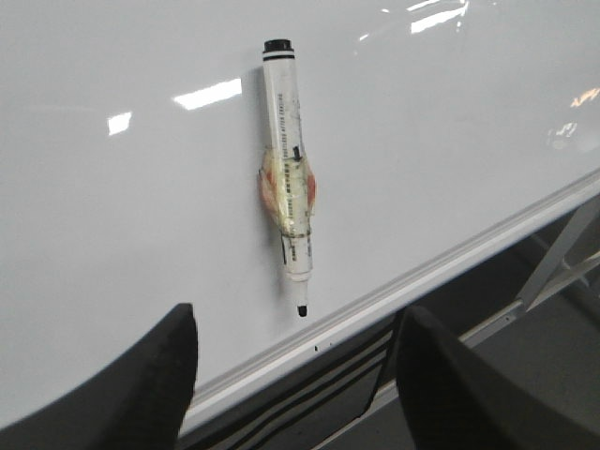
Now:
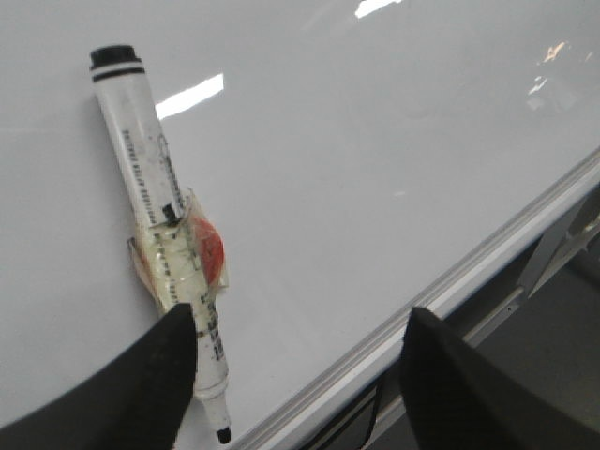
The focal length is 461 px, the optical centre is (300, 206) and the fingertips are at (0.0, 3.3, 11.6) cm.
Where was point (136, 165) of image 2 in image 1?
[282, 117]
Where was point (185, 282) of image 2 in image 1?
[298, 198]
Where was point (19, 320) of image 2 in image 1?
[189, 208]
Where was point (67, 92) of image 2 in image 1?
[239, 64]
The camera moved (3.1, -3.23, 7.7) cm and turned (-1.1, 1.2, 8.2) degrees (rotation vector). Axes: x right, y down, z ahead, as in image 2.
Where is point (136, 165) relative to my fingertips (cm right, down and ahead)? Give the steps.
In image 1: (282, 117)
Lens distortion: small
With the camera's turn undone = (282, 117) rotated by (1.1, -1.2, -8.2) degrees = (259, 112)
Shift in x = 259 - 136 = 123 px
Pixels from centre = 259 - 300 = -41 px
Depth = (focal length × move right - pixels from centre × move ahead) / shift = (461 × 3.1 - (-41) × 7.7) / 123 = (1429.1 - (-315.7)) / 123 = 1744.8 / 123 = 14.2 cm
Right of the camera = (x - centre x) × depth / focal length = (136 - 300) × 14.2 / 461 = -5.1 cm
Down from the camera = (y - centre y) × depth / focal length = (165 - 206) × 14.2 / 461 = -1.3 cm
Offset = (right, down, depth) - fingertips = (-5.1, -1.3, 14.2) - (0.0, 3.3, 11.6) = (-5.1, -4.6, 2.6) cm
Would closing now pinch that exact spot? no
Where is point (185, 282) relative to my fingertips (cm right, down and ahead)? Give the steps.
In image 1: (298, 198)
Lens distortion: small
With the camera's turn undone = (298, 198) rotated by (1.1, -1.2, -8.2) degrees = (287, 190)
Shift in x = 287 - 185 = 102 px
Pixels from centre = 287 - 300 = -13 px
Depth = (focal length × move right - pixels from centre × move ahead) / shift = (461 × 3.1 - (-13) × 7.7) / 102 = (1429.1 - (-100.1)) / 102 = 1529.2 / 102 = 15.0 cm
Right of the camera = (x - centre x) × depth / focal length = (185 - 300) × 15.0 / 461 = -3.7 cm
Down from the camera = (y - centre y) × depth / focal length = (282 - 206) × 15.0 / 461 = 2.5 cm
Offset = (right, down, depth) - fingertips = (-3.7, 2.5, 15.0) - (0.0, 3.3, 11.6) = (-3.7, -0.8, 3.4) cm
Would closing now pinch that exact spot? no
